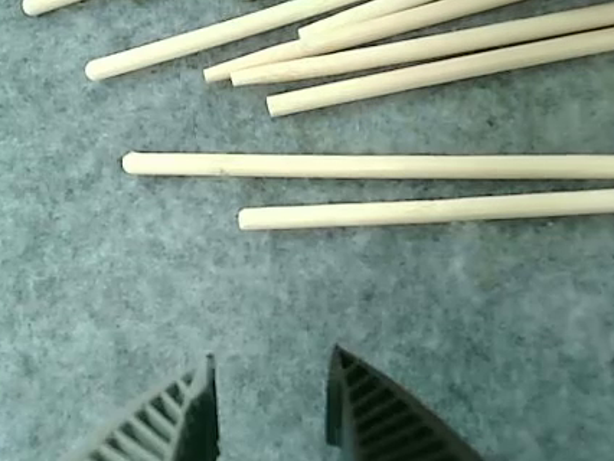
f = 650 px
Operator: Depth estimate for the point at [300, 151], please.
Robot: About 17.6 centimeters
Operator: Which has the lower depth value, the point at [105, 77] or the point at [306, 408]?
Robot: The point at [306, 408]
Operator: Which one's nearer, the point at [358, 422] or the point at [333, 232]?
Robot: The point at [358, 422]
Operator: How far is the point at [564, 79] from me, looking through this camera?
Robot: About 17.4 centimeters
